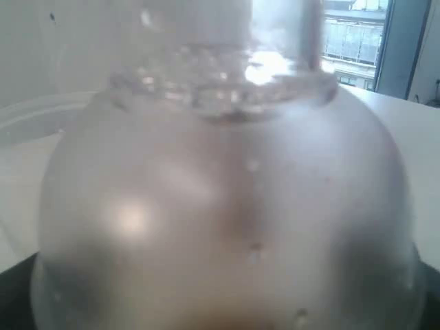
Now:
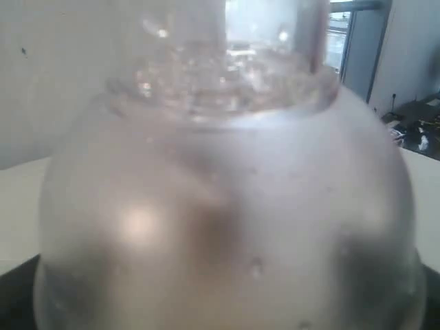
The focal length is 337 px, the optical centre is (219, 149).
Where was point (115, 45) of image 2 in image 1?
[144, 14]
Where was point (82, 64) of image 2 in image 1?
[112, 33]
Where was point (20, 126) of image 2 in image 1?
[50, 97]
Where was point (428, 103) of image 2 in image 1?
out of view
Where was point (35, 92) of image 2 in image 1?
[65, 61]
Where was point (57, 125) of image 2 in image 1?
[87, 97]
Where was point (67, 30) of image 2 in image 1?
out of view
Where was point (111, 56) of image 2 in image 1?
[141, 25]
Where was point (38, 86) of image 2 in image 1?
[68, 56]
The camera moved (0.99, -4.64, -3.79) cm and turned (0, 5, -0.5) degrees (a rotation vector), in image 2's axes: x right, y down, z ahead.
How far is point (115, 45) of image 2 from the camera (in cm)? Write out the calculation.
Match in image 1: (144, 14)
Lens distortion: small
Without the rotation = (144, 14) rotated by (0, -5, 0.5) degrees = (114, 10)
Parallax in y = 10 - 45 = -35 px
Pixels from centre = 10 - 149 = -139 px
Depth = (focal length × move down - pixels from centre × move ahead) / parallax = (337 × (-4.64) - (-139) × (-3.79)) / (-35) = (-1563.68 - 526.81) / (-35) = -2090.49 / (-35) = 59.7 cm
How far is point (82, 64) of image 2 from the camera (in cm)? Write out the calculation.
Match in image 1: (112, 33)
Lens distortion: small
Without the rotation = (112, 33) rotated by (0, -5, 0.5) degrees = (80, 28)
Parallax in y = 28 - 64 = -36 px
Pixels from centre = 28 - 149 = -121 px
Depth = (focal length × move down - pixels from centre × move ahead) / parallax = (337 × (-4.64) - (-121) × (-3.79)) / (-36) = (-1563.68 - 458.59) / (-36) = -2022.27 / (-36) = 56.2 cm
